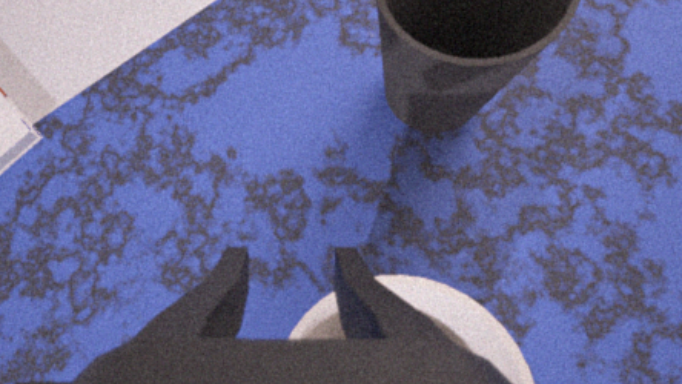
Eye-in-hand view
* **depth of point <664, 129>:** 11.4in.
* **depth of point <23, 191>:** 10.8in.
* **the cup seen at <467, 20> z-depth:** 11.0in.
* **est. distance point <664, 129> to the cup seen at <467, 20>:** 5.0in.
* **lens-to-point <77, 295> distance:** 10.1in.
